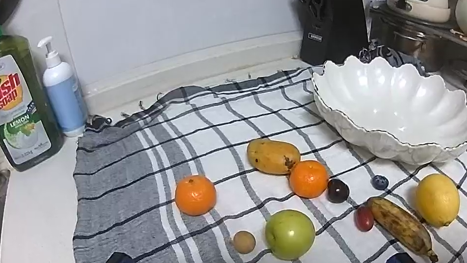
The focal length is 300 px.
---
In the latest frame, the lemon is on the right.
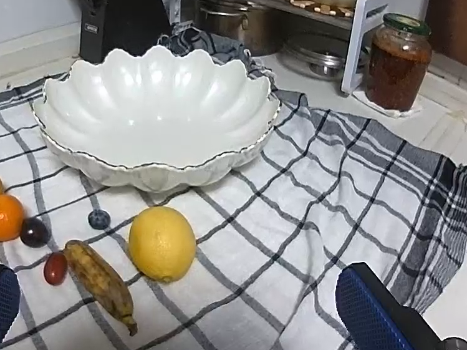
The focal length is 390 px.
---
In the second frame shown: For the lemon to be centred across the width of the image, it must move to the right.
